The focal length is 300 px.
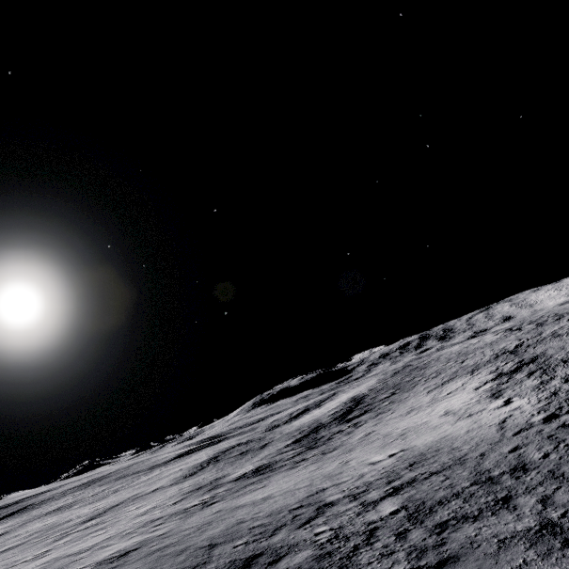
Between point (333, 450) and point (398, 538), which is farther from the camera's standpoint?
point (333, 450)

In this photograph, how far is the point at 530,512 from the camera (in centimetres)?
824

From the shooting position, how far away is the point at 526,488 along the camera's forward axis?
30.8 feet

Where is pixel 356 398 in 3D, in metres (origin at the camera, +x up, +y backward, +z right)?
(-16.69, -43.32, 10.40)

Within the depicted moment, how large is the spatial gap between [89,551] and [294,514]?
40.8 feet

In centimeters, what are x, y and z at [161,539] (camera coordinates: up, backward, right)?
(-1260, -1445, -606)

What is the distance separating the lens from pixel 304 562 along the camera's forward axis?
8.99 metres

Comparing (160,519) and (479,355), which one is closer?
(160,519)

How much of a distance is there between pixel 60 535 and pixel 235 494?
16.4 metres

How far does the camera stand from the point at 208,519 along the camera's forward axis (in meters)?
15.4

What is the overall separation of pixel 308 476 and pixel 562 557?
1347 cm

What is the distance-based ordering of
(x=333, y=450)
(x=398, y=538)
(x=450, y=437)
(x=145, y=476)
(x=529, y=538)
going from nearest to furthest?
(x=529, y=538) < (x=398, y=538) < (x=450, y=437) < (x=333, y=450) < (x=145, y=476)

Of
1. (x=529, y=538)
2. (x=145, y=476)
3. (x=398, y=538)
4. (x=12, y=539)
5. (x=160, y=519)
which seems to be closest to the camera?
(x=529, y=538)

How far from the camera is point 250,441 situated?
139ft

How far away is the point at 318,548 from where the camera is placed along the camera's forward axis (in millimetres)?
9547

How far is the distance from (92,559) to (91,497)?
117ft

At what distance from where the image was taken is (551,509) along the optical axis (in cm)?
810

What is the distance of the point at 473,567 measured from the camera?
6890 millimetres

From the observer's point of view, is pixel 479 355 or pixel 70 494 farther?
pixel 70 494

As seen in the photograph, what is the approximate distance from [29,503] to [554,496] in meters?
80.4

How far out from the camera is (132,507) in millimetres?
24713

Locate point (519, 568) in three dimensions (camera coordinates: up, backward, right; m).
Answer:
(-6.20, -6.51, 5.09)

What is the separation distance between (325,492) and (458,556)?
26.2ft
